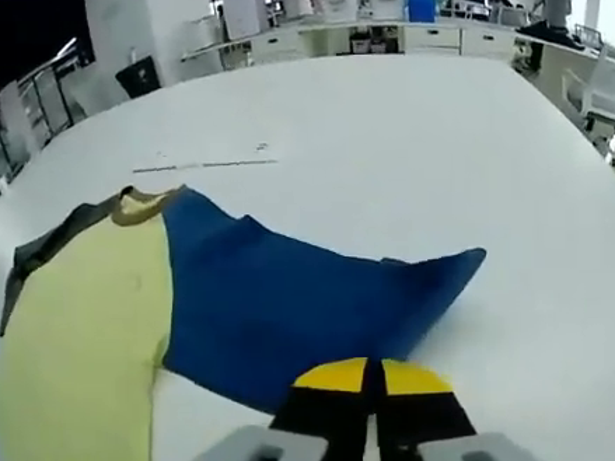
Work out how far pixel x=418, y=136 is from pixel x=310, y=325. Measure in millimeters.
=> 274 millimeters
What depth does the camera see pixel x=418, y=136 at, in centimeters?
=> 33.9 centimeters
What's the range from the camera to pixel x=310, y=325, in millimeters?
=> 185 millimeters
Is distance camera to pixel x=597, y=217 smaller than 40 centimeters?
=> Yes
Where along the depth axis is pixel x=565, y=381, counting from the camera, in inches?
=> 4.3 inches
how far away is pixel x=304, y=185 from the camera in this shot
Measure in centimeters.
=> 30.4 centimeters
